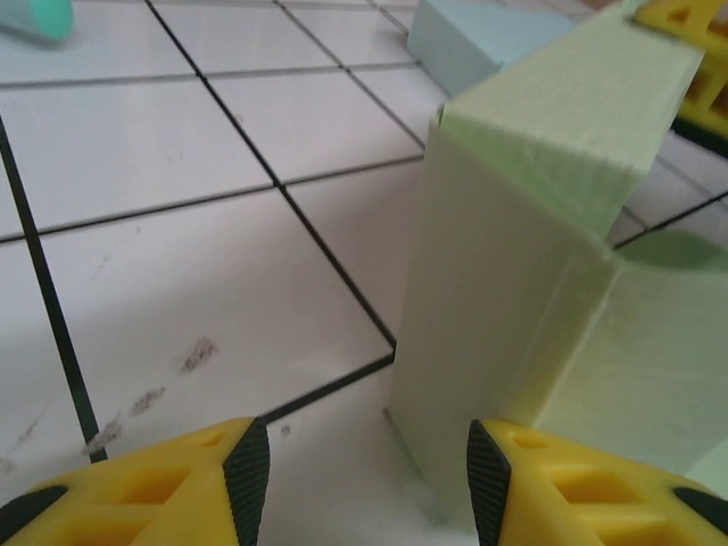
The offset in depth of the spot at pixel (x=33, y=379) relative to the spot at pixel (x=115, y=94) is -9.6 centimetres.
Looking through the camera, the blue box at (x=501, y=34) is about 31.1 centimetres away.
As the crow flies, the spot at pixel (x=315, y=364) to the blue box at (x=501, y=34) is 27.6 centimetres.
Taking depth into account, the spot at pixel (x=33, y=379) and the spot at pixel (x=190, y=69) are 19.8 centimetres apart.
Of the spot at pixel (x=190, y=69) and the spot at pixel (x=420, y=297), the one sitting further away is the spot at pixel (x=190, y=69).
